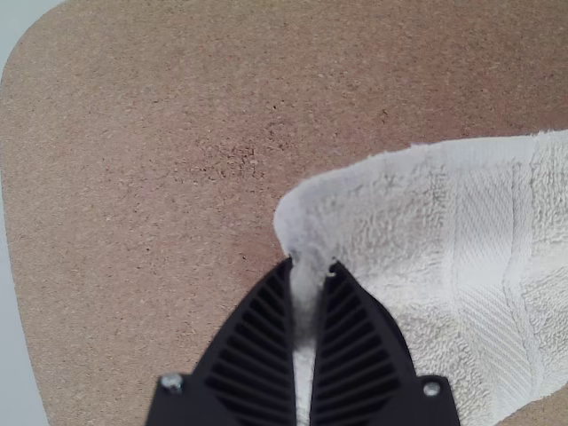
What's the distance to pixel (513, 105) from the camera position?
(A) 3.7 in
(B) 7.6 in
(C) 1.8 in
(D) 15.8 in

(B) 7.6 in

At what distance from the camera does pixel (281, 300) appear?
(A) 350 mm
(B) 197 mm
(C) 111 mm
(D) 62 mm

(C) 111 mm

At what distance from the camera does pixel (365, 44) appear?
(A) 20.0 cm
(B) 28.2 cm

(A) 20.0 cm

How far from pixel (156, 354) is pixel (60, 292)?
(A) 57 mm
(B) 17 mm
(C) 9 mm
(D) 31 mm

(A) 57 mm

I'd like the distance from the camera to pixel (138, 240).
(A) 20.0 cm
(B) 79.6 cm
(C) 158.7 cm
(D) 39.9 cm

(A) 20.0 cm

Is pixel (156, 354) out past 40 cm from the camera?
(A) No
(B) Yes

(A) No

